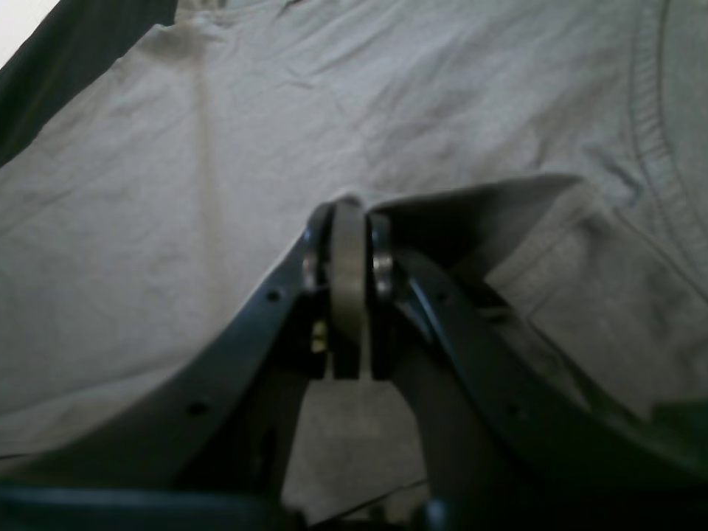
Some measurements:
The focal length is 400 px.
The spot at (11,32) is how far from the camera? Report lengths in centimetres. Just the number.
48.3

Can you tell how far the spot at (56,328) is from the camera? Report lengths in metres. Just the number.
0.351

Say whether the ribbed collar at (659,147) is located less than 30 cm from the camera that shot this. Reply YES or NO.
YES

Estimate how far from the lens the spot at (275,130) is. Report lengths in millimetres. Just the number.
251

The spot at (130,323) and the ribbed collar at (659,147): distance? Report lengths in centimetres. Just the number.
33.0

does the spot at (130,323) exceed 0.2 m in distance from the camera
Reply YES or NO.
YES

